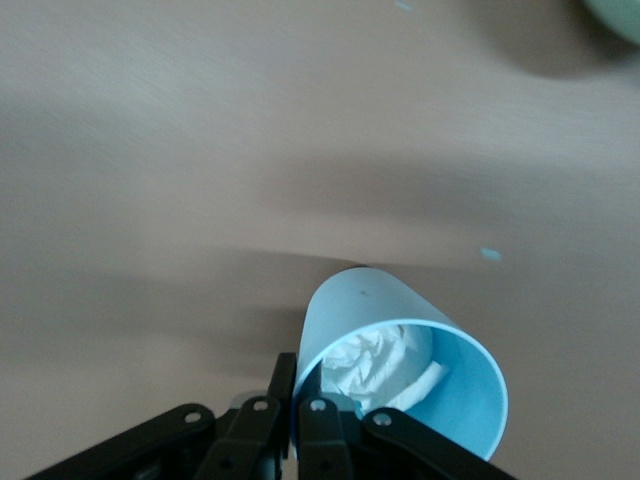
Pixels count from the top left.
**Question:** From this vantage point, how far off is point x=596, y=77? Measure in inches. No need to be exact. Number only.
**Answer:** 8

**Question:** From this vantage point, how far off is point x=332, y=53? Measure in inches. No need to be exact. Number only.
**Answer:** 7

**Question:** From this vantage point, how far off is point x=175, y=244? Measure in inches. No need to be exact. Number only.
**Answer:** 8

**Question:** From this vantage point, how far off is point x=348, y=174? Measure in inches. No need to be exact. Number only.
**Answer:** 8

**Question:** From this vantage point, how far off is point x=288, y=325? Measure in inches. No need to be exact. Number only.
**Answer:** 9

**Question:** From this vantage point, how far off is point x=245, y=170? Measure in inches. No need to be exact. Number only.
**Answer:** 8

